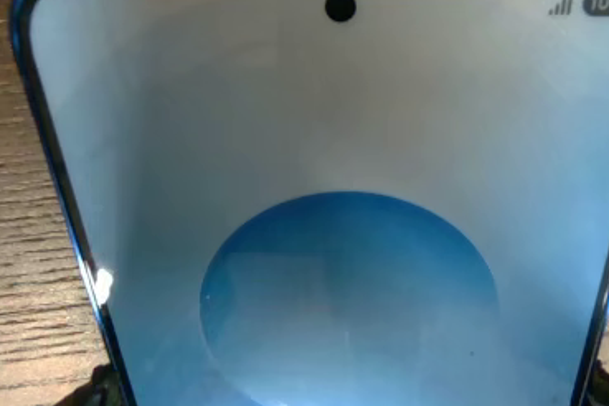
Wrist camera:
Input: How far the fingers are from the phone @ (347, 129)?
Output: 0.052 m.
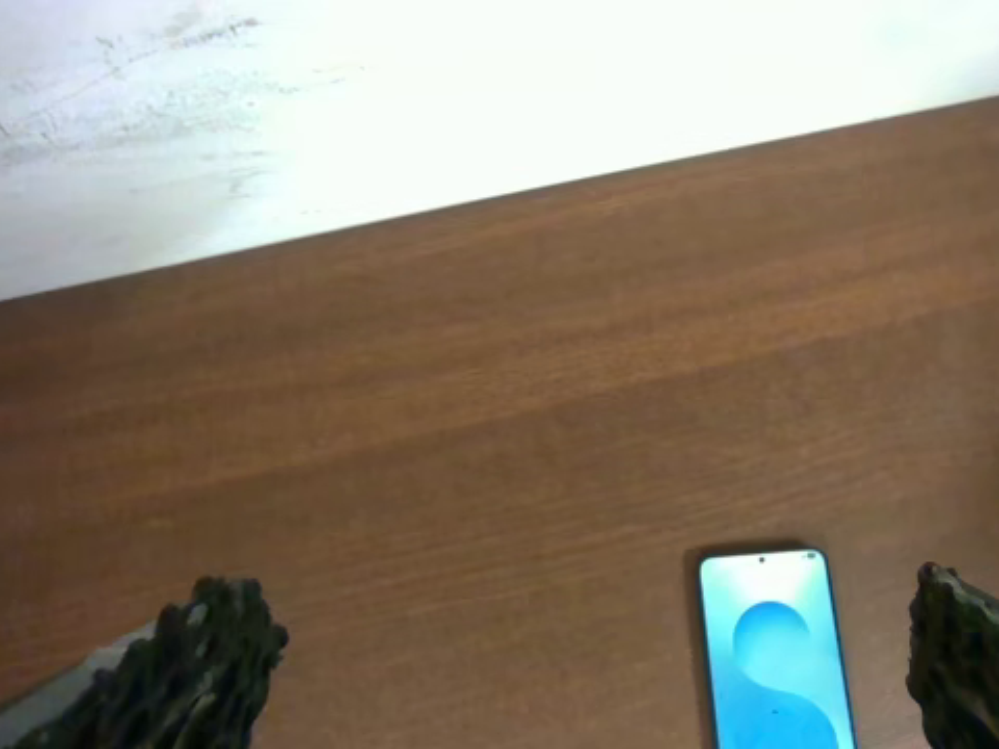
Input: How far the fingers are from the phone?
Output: 0.315 m.
